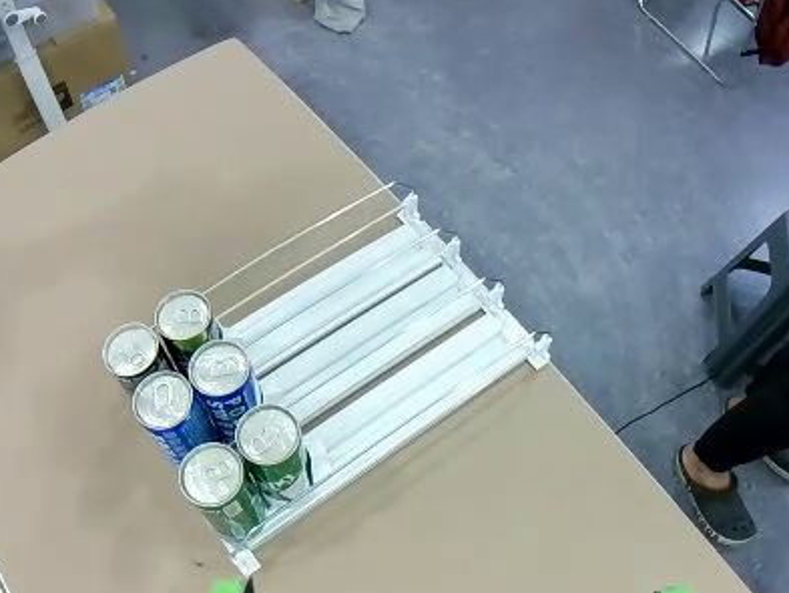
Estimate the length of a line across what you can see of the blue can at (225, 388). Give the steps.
Real size ~ 4.6 cm
Edges: (203, 401), (252, 373)
Apparent size = sqrt((252 - 203)**2 + (401 - 373)**2) = 56 px
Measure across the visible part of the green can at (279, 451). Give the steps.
Real size ~ 4.7 cm
Edges: (245, 463), (302, 444)
Apparent size = sqrt((302 - 245)**2 + (463 - 444)**2) = 60 px
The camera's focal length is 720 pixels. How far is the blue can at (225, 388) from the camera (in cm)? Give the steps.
Distance = focal length * real size / apparent size = 720 * 4.6 / 56 = 59.1 cm
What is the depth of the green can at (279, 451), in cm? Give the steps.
Distance = focal length * real size / apparent size = 720 * 4.7 / 60 = 56.4 cm
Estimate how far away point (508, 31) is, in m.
2.238
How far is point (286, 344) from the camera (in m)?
0.738
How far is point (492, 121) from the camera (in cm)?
206.5
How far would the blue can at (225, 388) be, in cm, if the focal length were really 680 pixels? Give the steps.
Distance = focal length * real size / apparent size = 680 * 4.6 / 56 = 55.9 cm
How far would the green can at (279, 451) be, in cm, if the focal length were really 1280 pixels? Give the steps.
Distance = focal length * real size / apparent size = 1280 * 4.7 / 60 = 100.3 cm
